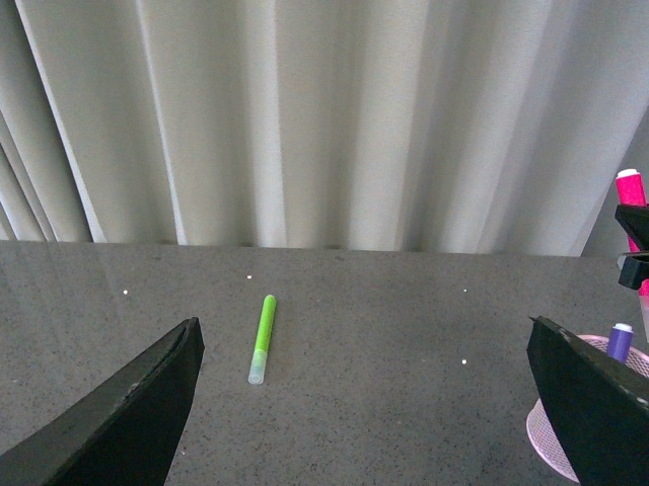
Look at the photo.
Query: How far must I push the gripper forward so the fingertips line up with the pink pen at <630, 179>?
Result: Roughly 7.9 inches.
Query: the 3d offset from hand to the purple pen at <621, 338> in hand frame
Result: Right 9.9 inches, then down 6.9 inches, then forward 7.3 inches.
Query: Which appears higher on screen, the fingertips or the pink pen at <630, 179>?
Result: The pink pen at <630, 179>.
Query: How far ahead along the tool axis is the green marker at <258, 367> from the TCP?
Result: Roughly 9.5 inches.
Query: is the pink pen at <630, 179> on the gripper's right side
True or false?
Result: True.
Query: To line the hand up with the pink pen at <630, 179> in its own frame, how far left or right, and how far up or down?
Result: Right 8.4 inches, then down 1.3 inches.
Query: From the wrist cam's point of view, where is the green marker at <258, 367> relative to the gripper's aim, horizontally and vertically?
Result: Left 3.2 inches, then down 10.4 inches.
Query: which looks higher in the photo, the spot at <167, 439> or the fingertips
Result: The fingertips.
